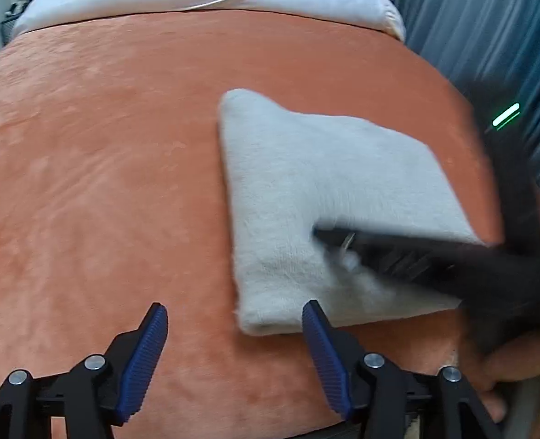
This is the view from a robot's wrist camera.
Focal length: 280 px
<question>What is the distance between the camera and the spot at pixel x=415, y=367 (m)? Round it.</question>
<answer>approx. 0.23 m</answer>
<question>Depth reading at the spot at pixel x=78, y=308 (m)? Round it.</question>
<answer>approx. 0.18 m</answer>
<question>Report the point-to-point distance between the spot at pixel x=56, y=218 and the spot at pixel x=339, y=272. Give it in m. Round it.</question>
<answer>approx. 0.26 m</answer>
